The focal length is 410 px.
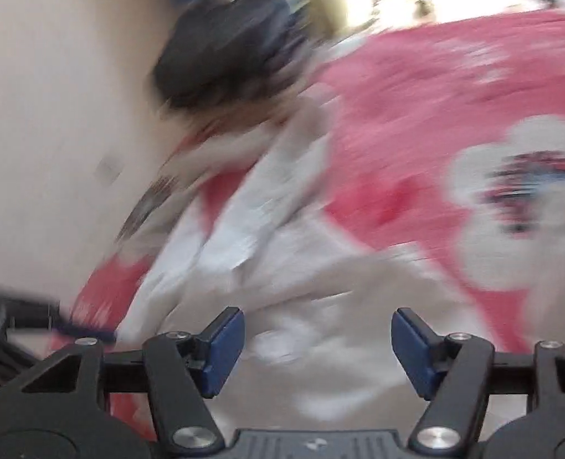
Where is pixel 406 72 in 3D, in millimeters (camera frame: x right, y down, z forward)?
(195, -253, 611)

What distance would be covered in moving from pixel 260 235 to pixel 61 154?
3.803 ft

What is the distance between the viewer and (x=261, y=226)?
0.462m

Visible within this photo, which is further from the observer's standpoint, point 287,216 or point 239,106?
point 239,106

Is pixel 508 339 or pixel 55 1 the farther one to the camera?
pixel 55 1

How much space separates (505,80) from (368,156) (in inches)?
9.17

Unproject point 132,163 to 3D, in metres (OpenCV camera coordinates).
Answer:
(-0.597, -0.259, 1.561)

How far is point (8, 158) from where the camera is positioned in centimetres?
112.1

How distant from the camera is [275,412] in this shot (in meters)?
0.315

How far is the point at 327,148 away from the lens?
0.548 meters

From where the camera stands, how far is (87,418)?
0.194 ft

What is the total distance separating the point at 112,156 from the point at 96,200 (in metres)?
0.183

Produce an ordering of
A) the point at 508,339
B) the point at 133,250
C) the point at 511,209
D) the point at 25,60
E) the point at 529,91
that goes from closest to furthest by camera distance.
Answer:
the point at 508,339
the point at 511,209
the point at 529,91
the point at 133,250
the point at 25,60

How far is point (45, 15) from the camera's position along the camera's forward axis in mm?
1175

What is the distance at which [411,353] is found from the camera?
11.1 cm

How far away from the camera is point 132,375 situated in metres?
0.089

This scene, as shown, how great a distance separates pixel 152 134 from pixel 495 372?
5.658 ft

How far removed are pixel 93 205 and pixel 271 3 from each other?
1018 millimetres

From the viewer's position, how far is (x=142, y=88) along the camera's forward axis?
158.2 centimetres

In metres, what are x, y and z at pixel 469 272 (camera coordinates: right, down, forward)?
(0.160, 0.038, 0.331)

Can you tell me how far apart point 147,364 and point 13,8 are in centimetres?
155.9

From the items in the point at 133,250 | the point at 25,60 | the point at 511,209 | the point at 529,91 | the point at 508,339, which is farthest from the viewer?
the point at 25,60

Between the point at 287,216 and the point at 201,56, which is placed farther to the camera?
the point at 201,56
